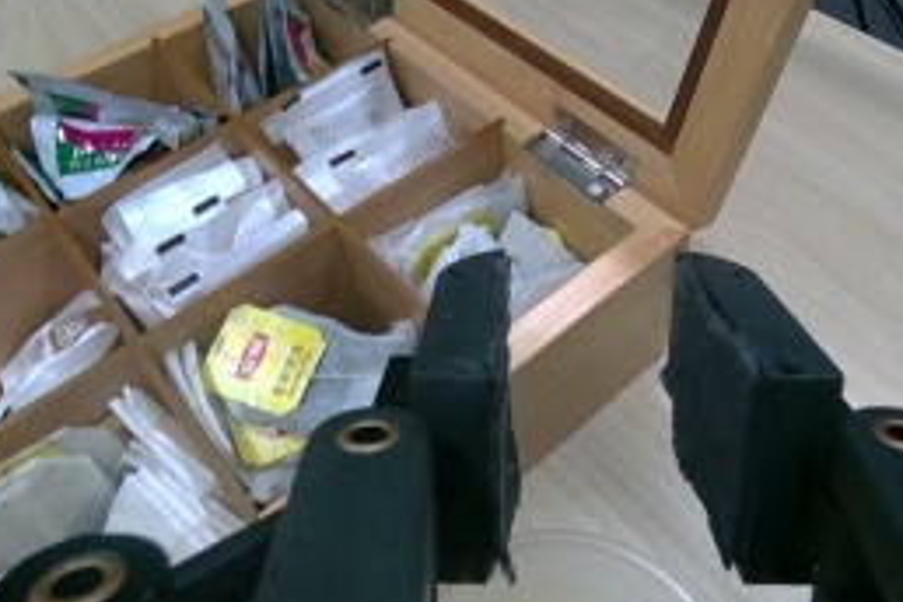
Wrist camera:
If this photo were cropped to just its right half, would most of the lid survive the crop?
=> yes
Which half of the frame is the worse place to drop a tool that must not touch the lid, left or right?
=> right
